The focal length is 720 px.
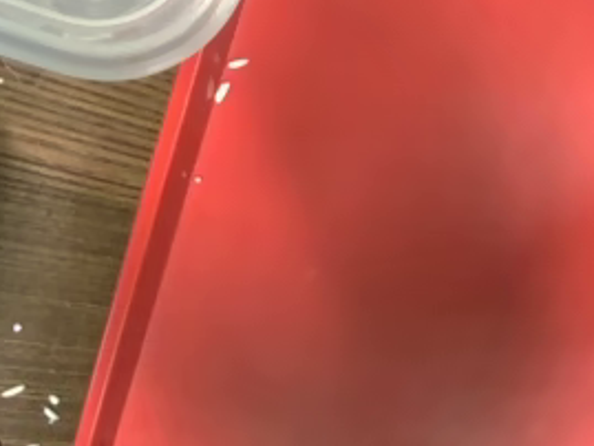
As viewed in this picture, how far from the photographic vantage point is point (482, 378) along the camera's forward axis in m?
0.287

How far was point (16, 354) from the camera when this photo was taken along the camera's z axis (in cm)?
22.2

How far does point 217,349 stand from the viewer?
241mm

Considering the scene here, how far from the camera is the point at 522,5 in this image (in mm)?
230

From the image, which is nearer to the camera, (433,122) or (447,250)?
(433,122)

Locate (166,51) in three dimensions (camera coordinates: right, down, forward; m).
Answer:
(-0.018, -0.024, 0.100)

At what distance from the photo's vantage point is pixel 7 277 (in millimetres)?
212

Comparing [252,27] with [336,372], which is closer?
[252,27]

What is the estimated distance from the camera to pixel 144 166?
8.39 inches

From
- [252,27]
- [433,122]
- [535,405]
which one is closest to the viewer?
[252,27]

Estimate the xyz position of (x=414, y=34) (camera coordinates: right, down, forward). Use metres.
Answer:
(0.037, -0.059, 0.221)

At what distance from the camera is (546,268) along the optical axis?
276 millimetres

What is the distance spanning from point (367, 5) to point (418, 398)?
0.152 m

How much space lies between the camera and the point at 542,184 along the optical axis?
260 mm

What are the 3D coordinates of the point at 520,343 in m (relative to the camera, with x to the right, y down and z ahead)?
(0.092, 0.049, 0.287)

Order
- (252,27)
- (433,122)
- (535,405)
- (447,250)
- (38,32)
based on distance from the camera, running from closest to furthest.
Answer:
(38,32) < (252,27) < (433,122) < (447,250) < (535,405)

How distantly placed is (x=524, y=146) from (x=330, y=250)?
0.080 m

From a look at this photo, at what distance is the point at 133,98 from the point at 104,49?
0.358 feet

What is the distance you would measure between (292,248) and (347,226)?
20 mm

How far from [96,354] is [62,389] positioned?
1.5 cm

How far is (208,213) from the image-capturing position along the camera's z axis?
222mm

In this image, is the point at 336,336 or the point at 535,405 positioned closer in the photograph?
the point at 336,336

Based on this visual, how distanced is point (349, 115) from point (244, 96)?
0.114 feet
